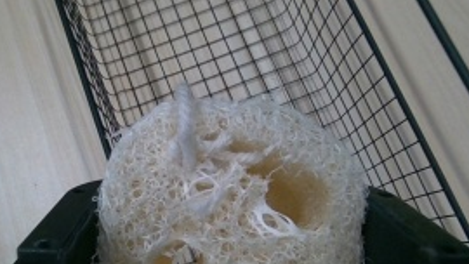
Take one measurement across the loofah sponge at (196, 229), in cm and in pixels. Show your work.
Real size ≈ 5.7 cm
Opposite edges: (100, 213), (360, 257)
Size in pixels = √((360 - 100)² + (257 - 213)²) = 264 px
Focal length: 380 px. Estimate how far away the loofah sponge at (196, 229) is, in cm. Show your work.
Distance from the camera = focal length × real size / size in pixels = 380 × 5.7 / 264 = 8.2 cm
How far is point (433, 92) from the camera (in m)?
0.27
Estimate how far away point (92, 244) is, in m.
0.08
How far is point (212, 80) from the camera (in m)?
0.28
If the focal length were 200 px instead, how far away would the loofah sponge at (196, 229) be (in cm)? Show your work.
Distance from the camera = focal length × real size / size in pixels = 200 × 5.7 / 264 = 4.3 cm
